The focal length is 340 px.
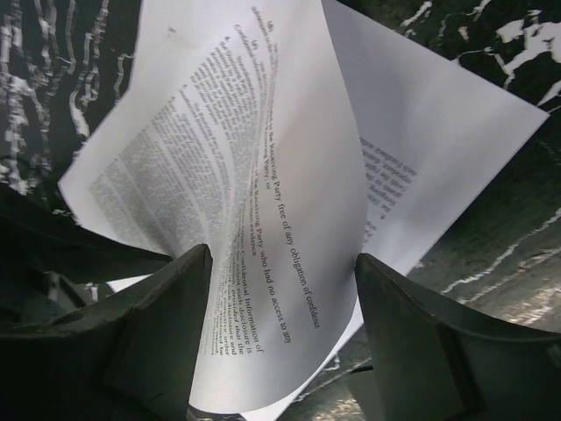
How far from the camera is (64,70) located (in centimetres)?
25.9

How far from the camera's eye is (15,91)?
1.000 ft

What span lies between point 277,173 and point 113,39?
15.7 centimetres

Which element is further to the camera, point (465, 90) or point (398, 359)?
point (465, 90)

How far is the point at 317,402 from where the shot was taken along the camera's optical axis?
241 mm

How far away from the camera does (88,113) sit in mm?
262

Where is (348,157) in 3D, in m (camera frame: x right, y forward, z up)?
(0.029, 0.153, 0.025)

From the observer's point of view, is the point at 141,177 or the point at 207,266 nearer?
the point at 207,266

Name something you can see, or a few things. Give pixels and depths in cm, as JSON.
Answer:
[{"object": "sheet", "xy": [289, 175], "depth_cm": 16.1}]

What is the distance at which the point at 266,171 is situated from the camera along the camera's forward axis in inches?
6.57

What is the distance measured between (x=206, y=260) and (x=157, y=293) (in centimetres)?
4.8

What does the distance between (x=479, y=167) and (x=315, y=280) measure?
0.09m

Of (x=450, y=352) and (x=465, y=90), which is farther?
(x=465, y=90)

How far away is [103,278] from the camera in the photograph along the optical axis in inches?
10.19

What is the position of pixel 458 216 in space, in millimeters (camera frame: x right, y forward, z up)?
(78, 154, -1)

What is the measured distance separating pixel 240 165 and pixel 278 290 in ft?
0.26

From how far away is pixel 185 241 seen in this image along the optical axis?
9.95 inches

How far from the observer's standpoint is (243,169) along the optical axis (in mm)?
200
